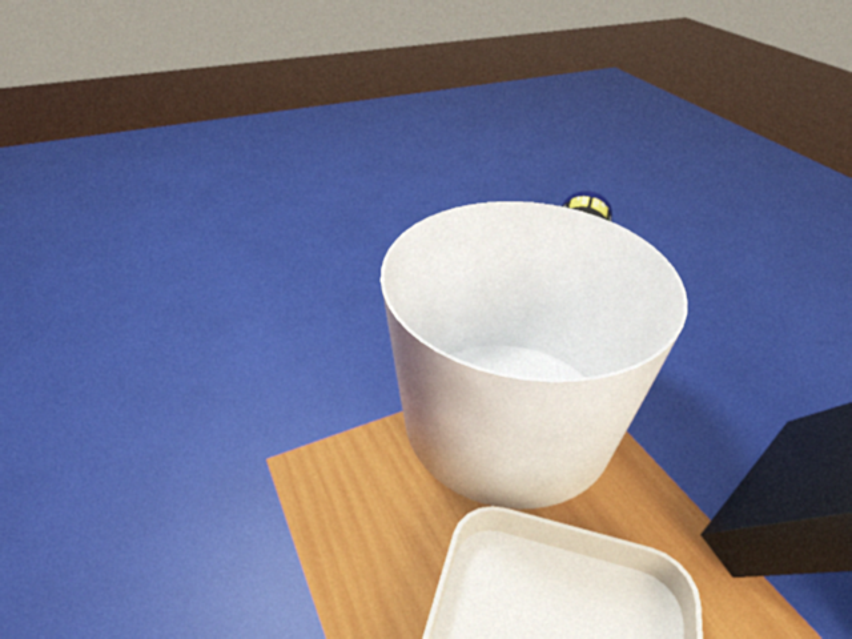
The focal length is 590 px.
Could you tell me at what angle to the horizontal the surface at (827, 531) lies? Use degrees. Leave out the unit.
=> 90
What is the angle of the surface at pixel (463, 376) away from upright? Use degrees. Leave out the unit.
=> 5
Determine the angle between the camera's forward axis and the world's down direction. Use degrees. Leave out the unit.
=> 50
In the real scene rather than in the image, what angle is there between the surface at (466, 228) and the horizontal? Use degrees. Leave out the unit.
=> 85
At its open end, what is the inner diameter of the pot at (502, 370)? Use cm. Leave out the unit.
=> 20
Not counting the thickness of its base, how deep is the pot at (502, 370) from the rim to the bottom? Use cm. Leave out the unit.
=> 14
